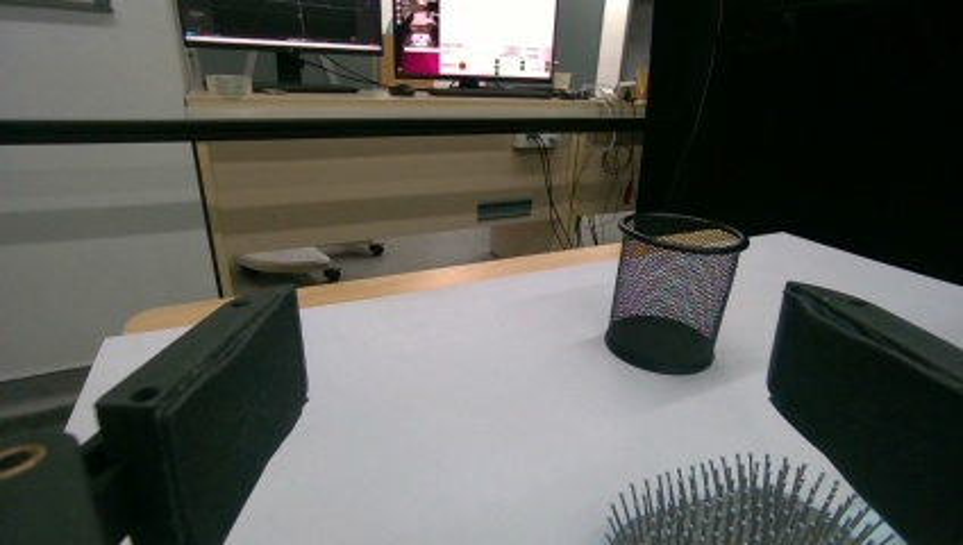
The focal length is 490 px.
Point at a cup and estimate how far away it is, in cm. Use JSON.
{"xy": [675, 294], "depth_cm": 33.9}
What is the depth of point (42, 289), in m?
1.174
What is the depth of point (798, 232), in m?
1.476
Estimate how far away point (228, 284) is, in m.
1.386
